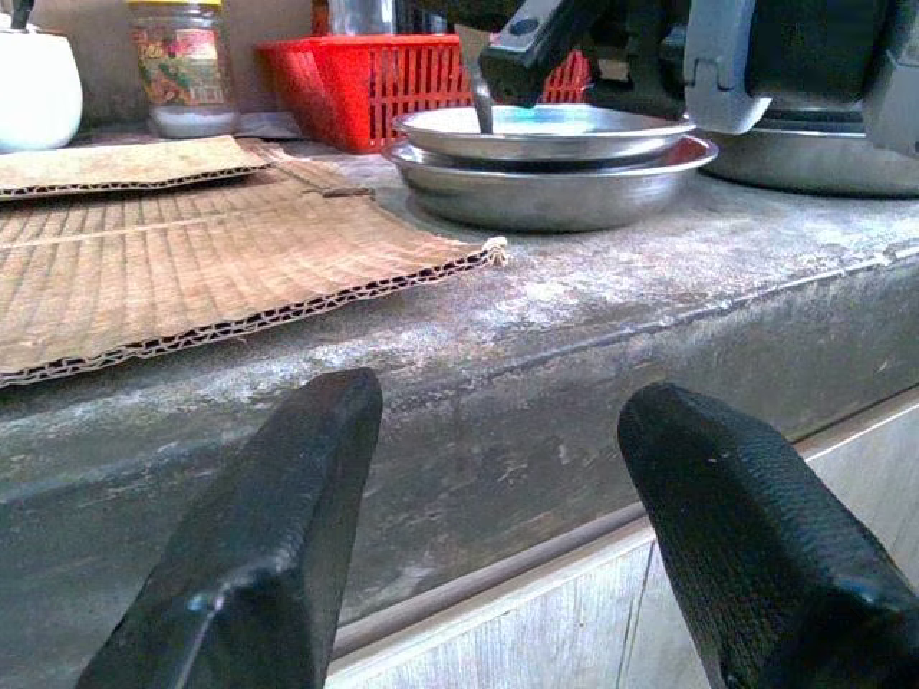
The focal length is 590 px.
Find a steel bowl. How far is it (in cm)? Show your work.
Pixel: (605, 197)
Opposite edges: (410, 187), (686, 183)
Span in the image = √((686 − 410)² + (187 − 183)²) = 276 px
True span ≈ 12.3 cm
Depth = focal length × true span ÷ span in the image = 590 × 12.3 ÷ 276 = 26.3 cm
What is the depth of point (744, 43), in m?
0.152
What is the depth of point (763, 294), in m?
0.197
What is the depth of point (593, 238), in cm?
24.4
